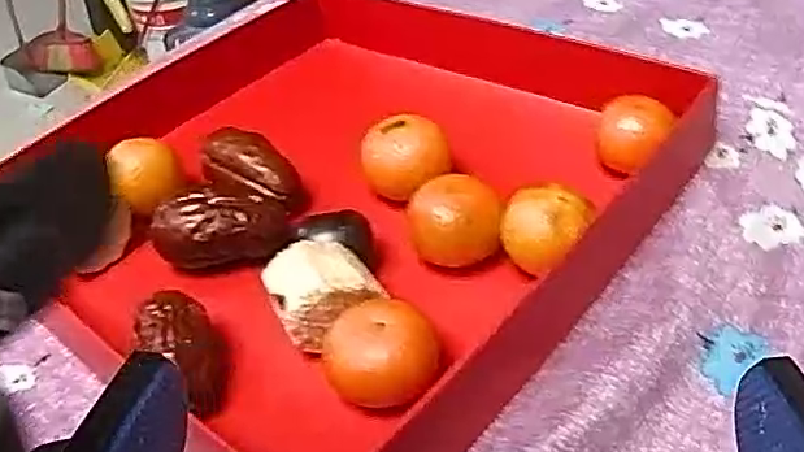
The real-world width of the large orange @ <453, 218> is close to 1.2 inches.
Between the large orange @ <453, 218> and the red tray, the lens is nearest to the large orange.
